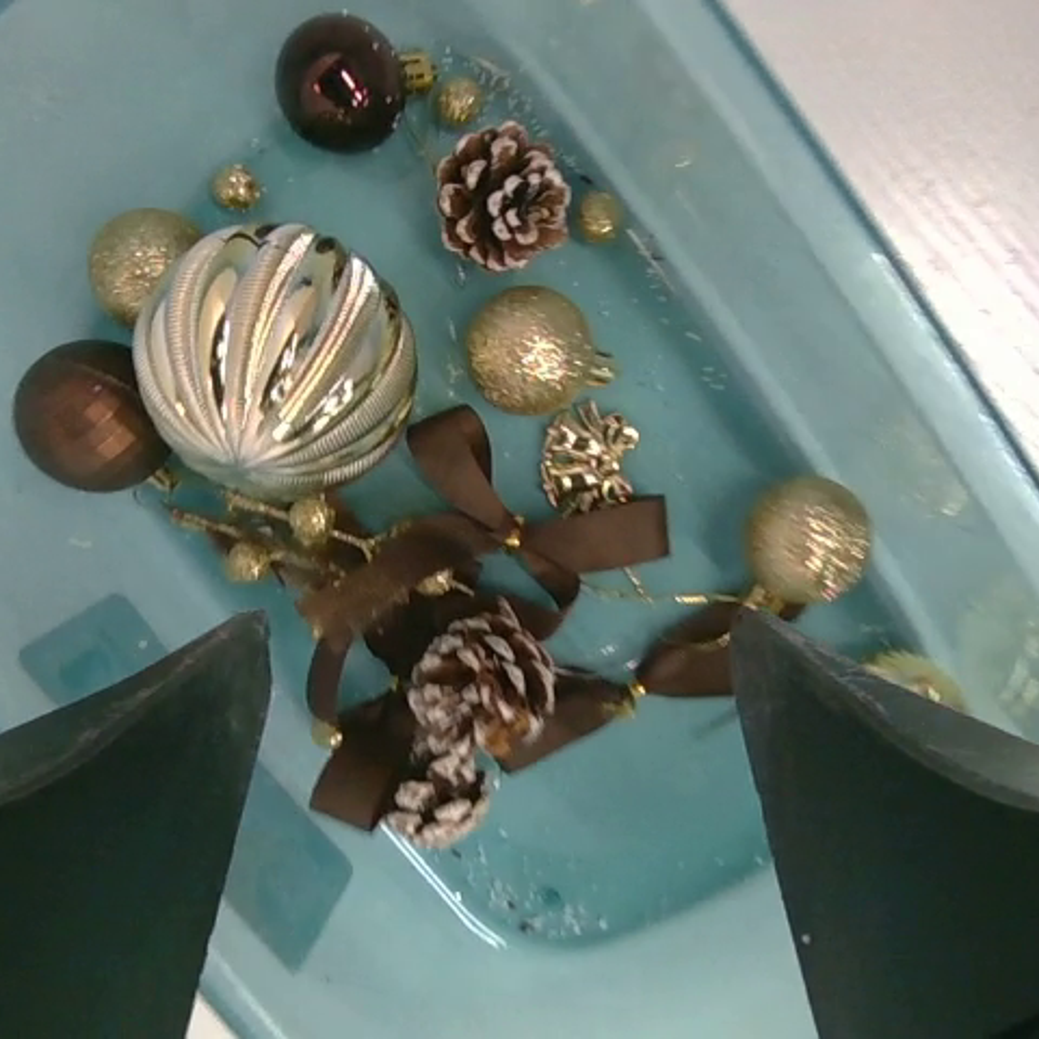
Seen from the wrist camera, is moving the tray at column 719, row 304 toward the ribbed gold ball a move to the right or to the left?
[A] right
[B] left
B
Suppose the fingers open to 120 millimeters. Is the ribbed gold ball narrow enough to slip between them?
[A] Yes
[B] No
A
Horizontally, relative to the pinecone, is the ribbed gold ball left or right in the picture?
[A] right
[B] left
B
To reach the tray at column 719, row 304 in this image, which way should the pinecone go vertically?
[A] down
[B] up
B
To head to the pinecone, should the ribbed gold ball move down or up in the image?
[A] up
[B] down
B
